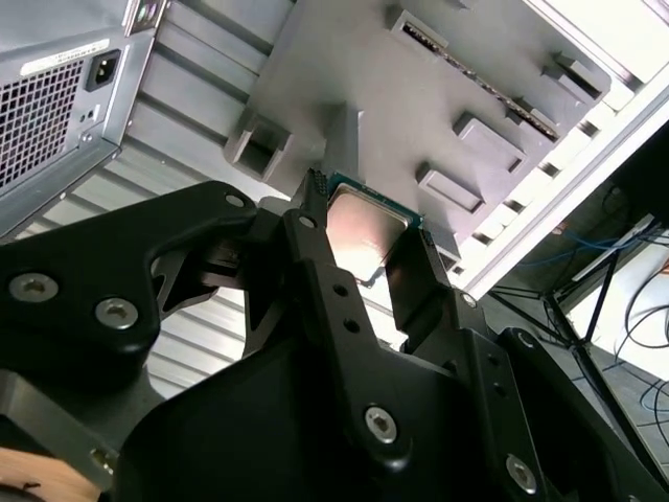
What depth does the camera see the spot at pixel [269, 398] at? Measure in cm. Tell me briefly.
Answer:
Approximately 6.8 centimeters.
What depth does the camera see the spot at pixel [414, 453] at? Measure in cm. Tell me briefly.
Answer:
Approximately 6.9 centimeters.
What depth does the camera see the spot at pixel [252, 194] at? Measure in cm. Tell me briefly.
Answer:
Approximately 35.9 centimeters.
